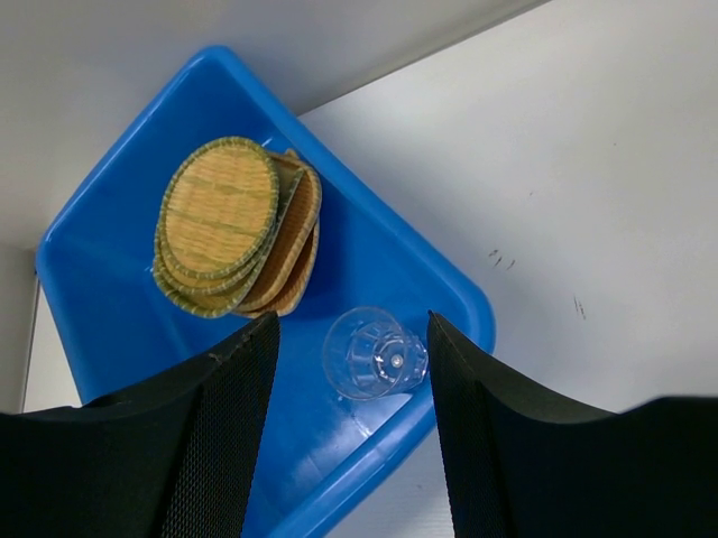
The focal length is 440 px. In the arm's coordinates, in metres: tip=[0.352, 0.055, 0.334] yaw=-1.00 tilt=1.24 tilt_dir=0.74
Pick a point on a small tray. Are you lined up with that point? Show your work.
Small tray: at (330, 448)
Going straight down, the gripper lands at: (513, 384)
Offset right in the picture ≈ -0.195 m
Offset up in the picture ≈ -0.064 m
Picture right, in the arm's axes = (cos(yaw), sin(yaw)) = (cos(-1.00), sin(-1.00)) = (0.540, -0.841)
Picture up, in the arm's axes = (-sin(yaw), cos(yaw)) = (0.841, 0.540)
Move = offset right * picture right + offset up * picture up = -0.195 * (0.540, -0.841) + (-0.064) * (0.841, 0.540) = (-0.159, 0.129) m
Target = tip + move = (0.352, 0.055) + (-0.159, 0.129) = (0.193, 0.184) m
Length of the move = sqrt((-0.159)^2 + 0.129^2) = 0.205 m
Lined up (within 0.02 m)? 0.205 >= 0.02, so no
